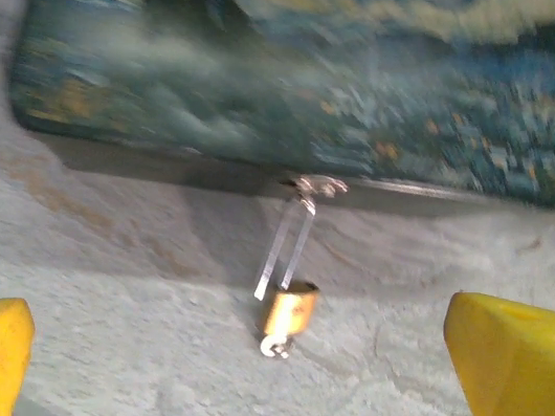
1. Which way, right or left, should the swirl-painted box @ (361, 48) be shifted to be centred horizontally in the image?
left
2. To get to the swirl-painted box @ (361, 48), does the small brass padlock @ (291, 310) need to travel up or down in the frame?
up
